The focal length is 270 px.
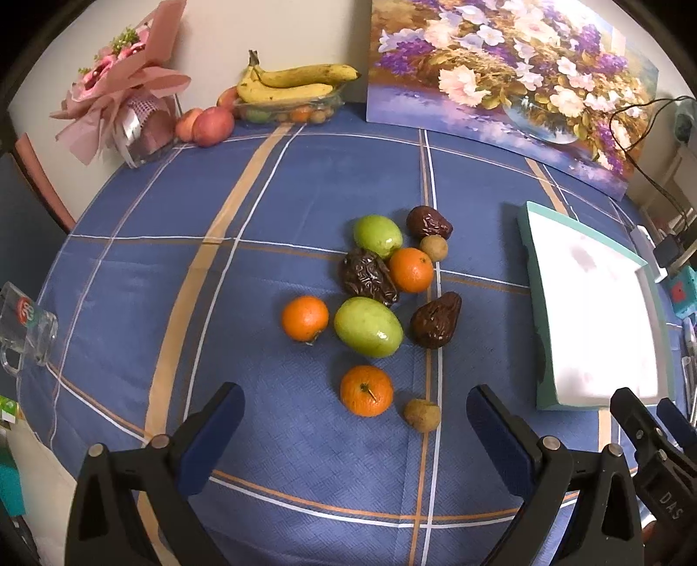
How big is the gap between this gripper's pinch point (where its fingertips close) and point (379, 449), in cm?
8.2

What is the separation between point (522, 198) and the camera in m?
0.292

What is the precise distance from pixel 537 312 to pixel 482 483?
15.9 cm

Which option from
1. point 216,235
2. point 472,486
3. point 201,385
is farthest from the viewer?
point 216,235

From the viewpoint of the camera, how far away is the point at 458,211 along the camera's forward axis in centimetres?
27.4

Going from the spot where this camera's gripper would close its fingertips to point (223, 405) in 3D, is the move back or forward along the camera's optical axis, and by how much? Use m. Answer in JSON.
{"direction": "back", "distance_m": 0.047}

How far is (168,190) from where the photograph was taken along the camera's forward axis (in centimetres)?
30.2

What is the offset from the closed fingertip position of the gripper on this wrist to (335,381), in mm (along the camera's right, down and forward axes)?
(-12, 22, 64)

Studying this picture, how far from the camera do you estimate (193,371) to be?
193 millimetres

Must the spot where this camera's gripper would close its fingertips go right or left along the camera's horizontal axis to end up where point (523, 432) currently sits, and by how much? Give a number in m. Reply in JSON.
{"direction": "right", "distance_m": 0.055}

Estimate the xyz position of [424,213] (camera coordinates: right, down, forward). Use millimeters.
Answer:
(67, -88, 236)

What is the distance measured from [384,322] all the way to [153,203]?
368 mm

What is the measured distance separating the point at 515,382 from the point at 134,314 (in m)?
0.376

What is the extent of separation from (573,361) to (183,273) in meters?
0.407

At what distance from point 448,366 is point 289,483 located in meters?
0.152

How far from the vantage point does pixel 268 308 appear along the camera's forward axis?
220 mm

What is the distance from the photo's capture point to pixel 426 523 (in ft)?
0.468

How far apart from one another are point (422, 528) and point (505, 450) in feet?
0.448

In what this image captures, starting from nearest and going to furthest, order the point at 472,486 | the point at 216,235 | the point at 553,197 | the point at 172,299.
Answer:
the point at 472,486
the point at 172,299
the point at 216,235
the point at 553,197

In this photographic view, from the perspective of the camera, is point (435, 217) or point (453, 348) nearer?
point (453, 348)

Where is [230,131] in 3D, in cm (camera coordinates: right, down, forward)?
(-21.0, -30.1, 35.3)

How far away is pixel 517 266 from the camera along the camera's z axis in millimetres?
243

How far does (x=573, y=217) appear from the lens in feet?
0.916

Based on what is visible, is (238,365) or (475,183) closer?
(238,365)

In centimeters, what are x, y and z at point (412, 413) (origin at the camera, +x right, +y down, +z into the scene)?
(4.1, 7.3, 16.7)

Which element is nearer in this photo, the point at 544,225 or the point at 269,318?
the point at 269,318

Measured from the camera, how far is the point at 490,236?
0.260 meters
